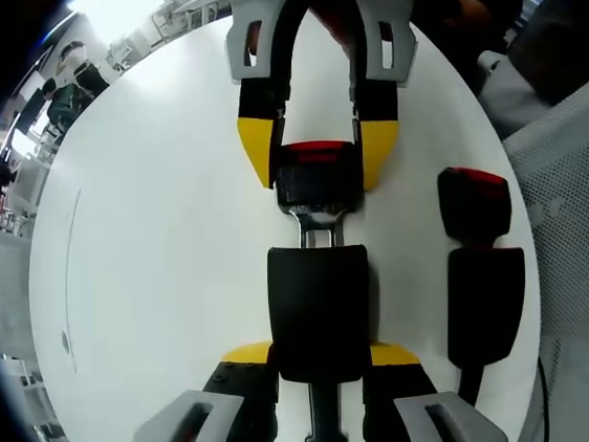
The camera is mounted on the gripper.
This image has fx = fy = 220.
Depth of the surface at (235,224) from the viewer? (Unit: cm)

15 centimeters

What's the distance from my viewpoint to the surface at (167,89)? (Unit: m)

0.24 meters

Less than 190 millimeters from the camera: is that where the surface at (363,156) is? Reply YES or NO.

YES

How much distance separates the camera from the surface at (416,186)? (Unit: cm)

14 centimeters

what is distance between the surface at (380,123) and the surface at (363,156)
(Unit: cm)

2 centimeters

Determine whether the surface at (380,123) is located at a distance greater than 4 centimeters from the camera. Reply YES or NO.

YES

